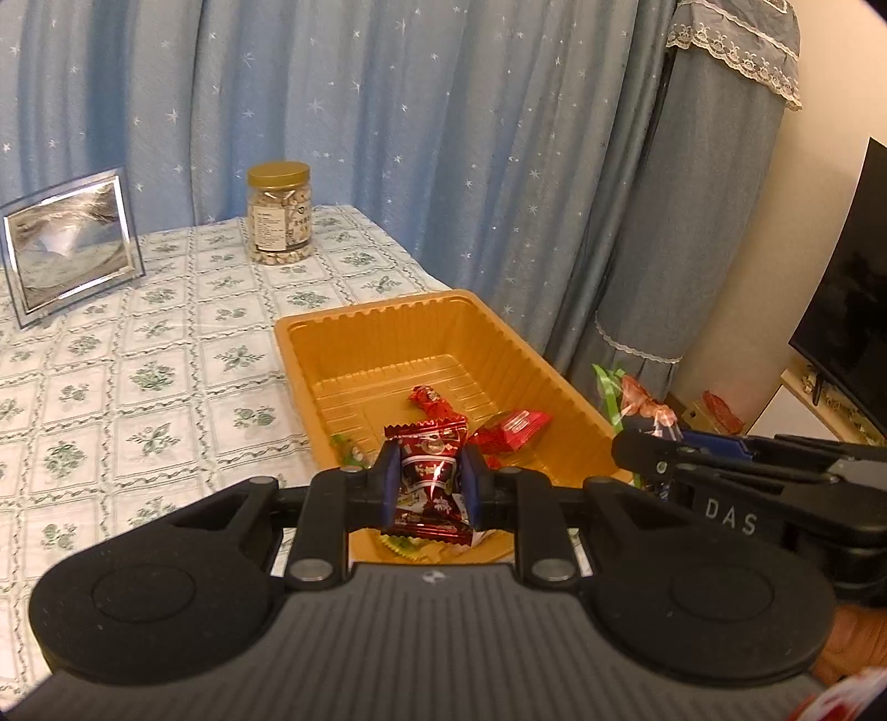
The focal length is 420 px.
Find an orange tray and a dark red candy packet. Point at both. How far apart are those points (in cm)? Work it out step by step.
Orange tray: pixel (399, 328), depth ~ 42.3 cm
Dark red candy packet: pixel (429, 482), depth ~ 14.4 cm
Gap across the image ~ 7.8 cm
Depth gap = 42.3 - 14.4 = 27.9 cm
Distance = sqrt(gap across the image**2 + depth gap**2) = sqrt(7.8**2 + 27.9**2) = 29.0 cm
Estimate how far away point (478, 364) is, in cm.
43.2
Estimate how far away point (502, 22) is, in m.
0.710
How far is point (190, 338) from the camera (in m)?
0.418
